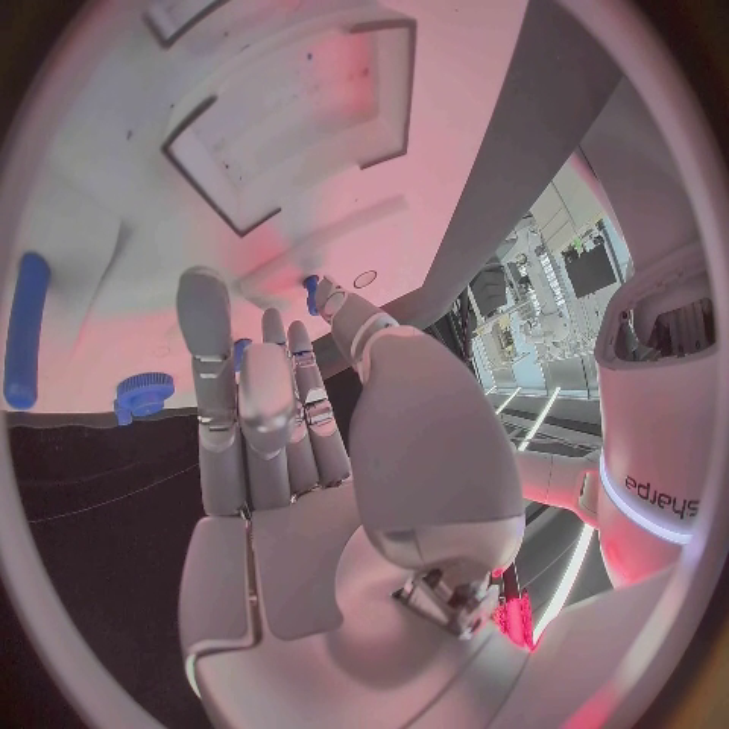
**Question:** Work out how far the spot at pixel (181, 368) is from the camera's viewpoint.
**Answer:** Maybe 15.4 centimeters.

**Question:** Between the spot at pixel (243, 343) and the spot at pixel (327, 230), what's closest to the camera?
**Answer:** Pretty sure it's the spot at pixel (327, 230).

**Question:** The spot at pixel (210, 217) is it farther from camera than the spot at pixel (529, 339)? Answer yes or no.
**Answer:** no

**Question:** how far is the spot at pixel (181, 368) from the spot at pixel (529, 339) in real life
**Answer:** Straight line: 398.1 centimeters.

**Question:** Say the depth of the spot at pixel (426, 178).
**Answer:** Close to 9.4 centimeters.

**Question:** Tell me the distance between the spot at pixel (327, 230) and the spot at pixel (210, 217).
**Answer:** Close to 5.8 centimeters.

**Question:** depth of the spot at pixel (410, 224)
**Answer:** It's about 12.8 centimeters away.

